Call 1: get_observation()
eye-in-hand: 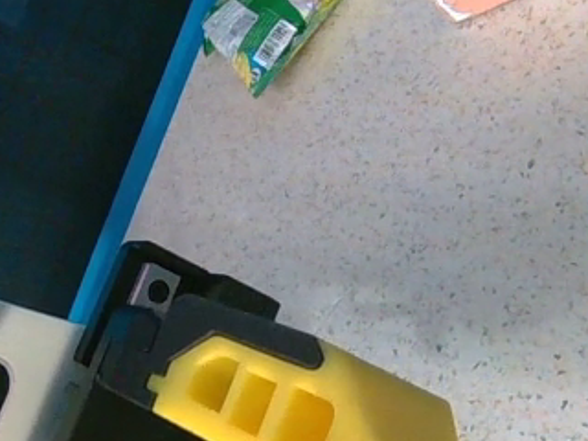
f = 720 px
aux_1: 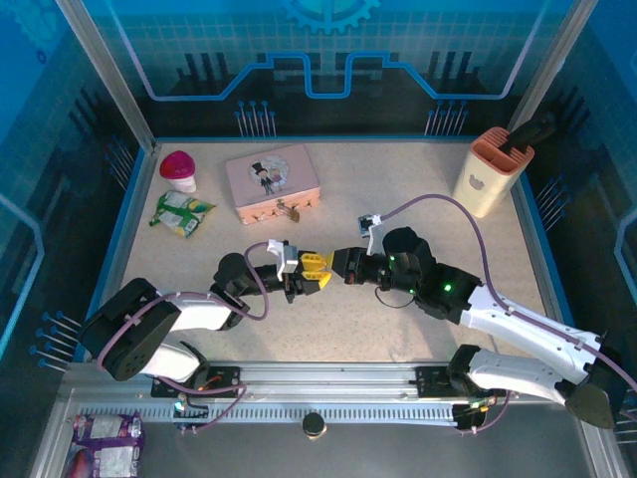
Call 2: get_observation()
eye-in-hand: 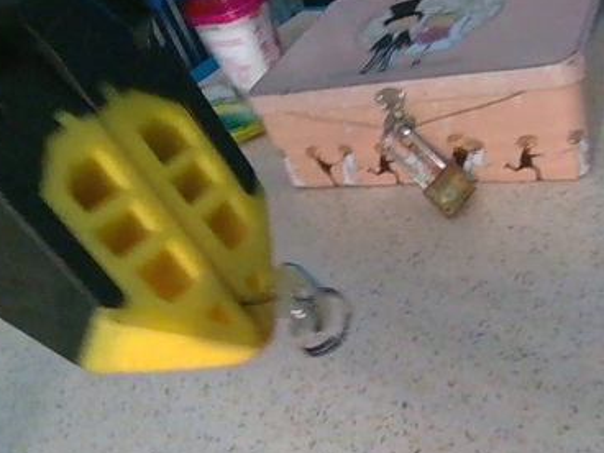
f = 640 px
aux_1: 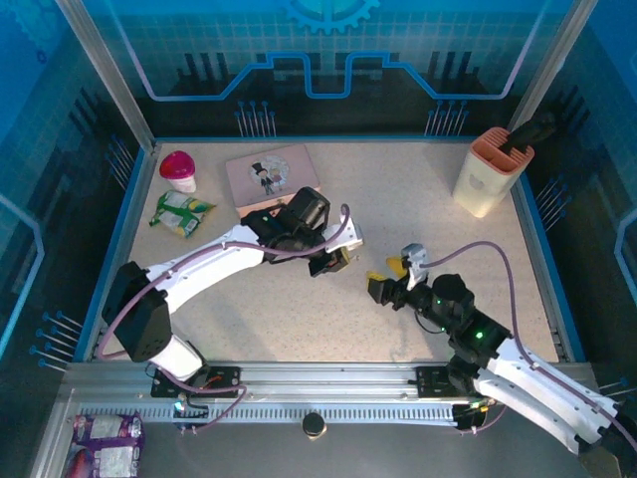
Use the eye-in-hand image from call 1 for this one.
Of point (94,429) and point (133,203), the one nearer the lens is point (94,429).
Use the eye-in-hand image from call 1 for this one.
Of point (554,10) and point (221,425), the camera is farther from point (554,10).
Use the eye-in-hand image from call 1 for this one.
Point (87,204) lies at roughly 0.726 m from the camera.
